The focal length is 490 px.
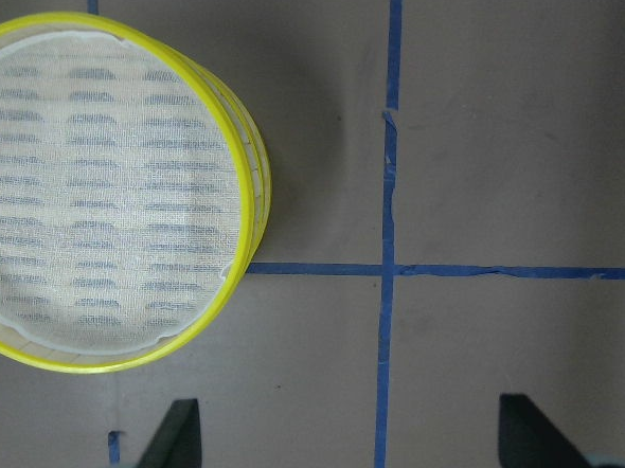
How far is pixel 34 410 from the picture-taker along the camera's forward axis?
0.456 meters

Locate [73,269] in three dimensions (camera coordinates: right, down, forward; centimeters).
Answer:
(-16.5, 2.4, 33.9)

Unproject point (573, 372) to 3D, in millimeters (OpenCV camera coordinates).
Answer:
(231, 122, 437)

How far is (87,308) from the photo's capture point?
0.343 meters

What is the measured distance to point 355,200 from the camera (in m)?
0.415

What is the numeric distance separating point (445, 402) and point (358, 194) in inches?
8.06

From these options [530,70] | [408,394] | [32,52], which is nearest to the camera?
[32,52]

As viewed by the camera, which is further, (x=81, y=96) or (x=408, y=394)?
(x=408, y=394)

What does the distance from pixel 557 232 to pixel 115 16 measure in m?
0.404

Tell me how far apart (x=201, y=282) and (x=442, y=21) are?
0.273 metres

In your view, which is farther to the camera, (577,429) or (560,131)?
(577,429)

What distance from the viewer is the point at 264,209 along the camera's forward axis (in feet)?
1.206

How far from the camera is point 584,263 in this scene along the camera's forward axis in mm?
420

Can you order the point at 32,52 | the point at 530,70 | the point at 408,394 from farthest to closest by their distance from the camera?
the point at 408,394 → the point at 530,70 → the point at 32,52

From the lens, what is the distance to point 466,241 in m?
0.419

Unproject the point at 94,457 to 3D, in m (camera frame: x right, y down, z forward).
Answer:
(-0.205, 0.211, 0.463)

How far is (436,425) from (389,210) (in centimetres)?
20.2

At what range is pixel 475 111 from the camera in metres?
0.400

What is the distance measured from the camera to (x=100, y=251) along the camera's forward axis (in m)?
0.337

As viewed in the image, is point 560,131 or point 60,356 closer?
point 60,356

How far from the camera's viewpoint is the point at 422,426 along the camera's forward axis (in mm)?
449

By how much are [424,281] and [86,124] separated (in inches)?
11.37

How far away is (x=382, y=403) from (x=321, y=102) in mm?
271
